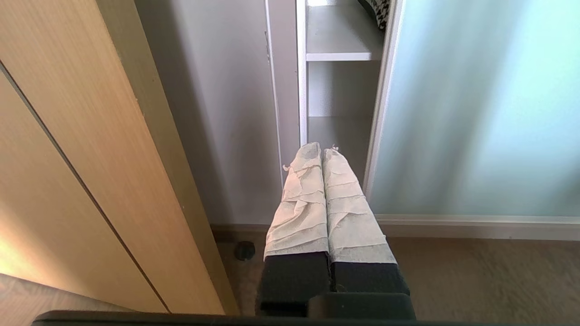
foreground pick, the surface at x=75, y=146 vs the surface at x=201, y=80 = The surface at x=75, y=146.
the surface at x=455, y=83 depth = 595 millimetres.
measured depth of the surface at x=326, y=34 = 774 millimetres.
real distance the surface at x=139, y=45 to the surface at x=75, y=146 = 176 millimetres.
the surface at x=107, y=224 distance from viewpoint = 479 millimetres.
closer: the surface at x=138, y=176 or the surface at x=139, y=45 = The surface at x=139, y=45.
